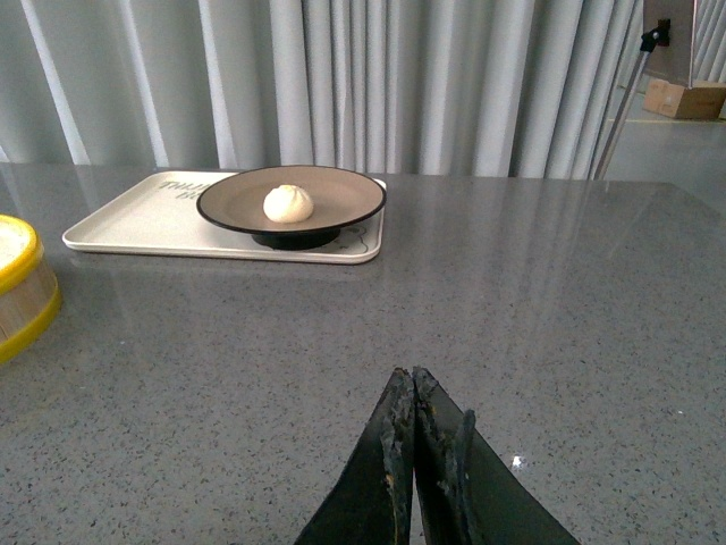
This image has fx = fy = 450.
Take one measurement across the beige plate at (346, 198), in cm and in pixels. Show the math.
Physical size ≈ 21.7 cm
Edges: (197, 200), (385, 200)
Size in pixels = 385 - 197 = 188 px
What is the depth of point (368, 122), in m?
0.741
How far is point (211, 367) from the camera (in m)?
0.349
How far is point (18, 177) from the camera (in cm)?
74.2
